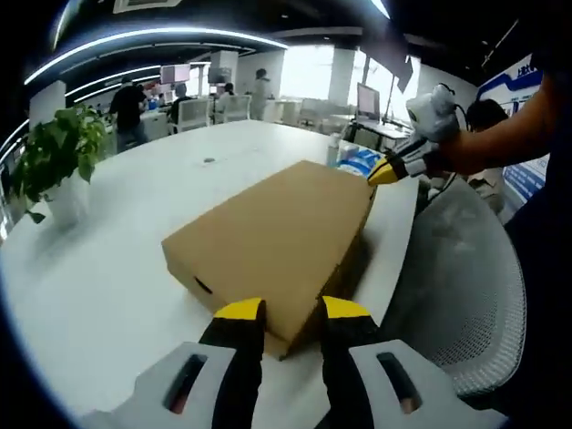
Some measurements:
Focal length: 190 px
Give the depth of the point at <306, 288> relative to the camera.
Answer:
Maybe 142 mm.
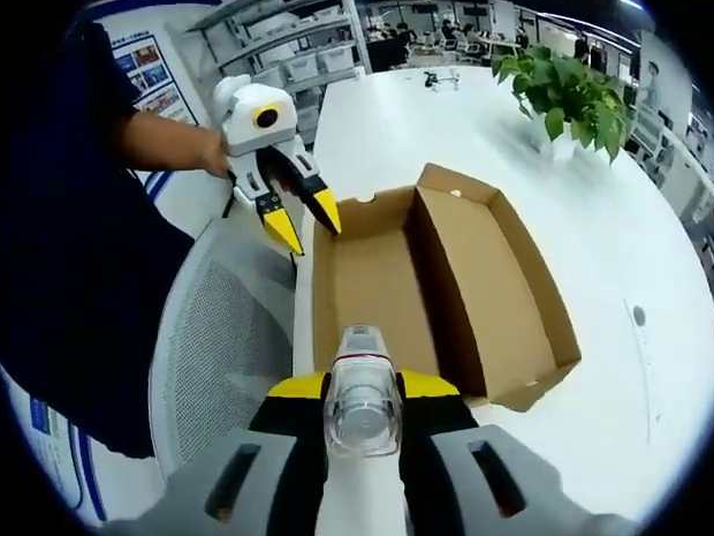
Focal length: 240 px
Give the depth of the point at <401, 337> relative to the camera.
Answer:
Maybe 306 mm.
